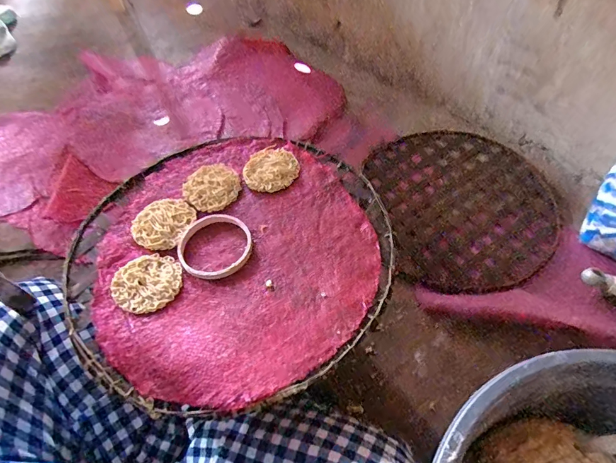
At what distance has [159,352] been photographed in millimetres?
394

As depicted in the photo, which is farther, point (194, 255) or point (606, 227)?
point (606, 227)

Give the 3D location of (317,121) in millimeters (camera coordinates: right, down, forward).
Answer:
(22, -250, 870)

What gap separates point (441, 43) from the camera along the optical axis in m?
0.82

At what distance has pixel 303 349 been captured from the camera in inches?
15.34

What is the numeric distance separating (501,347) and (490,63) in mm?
542

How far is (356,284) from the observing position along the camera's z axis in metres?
0.43

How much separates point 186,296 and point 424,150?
0.62m

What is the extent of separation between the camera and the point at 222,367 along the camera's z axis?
14.97 inches

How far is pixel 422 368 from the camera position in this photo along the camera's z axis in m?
0.58

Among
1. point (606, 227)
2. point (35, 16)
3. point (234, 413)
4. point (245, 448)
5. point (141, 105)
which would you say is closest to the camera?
point (234, 413)

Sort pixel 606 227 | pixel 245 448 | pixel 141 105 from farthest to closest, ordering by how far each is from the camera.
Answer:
1. pixel 141 105
2. pixel 606 227
3. pixel 245 448

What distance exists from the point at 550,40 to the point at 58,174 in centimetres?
98.6

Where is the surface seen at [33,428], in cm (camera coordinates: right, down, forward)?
(-29.5, 21.1, 41.1)

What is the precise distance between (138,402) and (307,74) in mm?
892

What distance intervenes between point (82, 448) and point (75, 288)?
178mm

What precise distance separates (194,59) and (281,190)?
702 millimetres

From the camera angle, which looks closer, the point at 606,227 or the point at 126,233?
the point at 126,233

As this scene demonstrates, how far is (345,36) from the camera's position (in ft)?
3.50

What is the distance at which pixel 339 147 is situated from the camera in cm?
89.5

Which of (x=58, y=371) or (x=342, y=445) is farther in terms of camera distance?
(x=58, y=371)

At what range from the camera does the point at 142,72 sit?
99.2cm

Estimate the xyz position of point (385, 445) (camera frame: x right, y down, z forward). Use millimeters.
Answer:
(79, 216, 387)
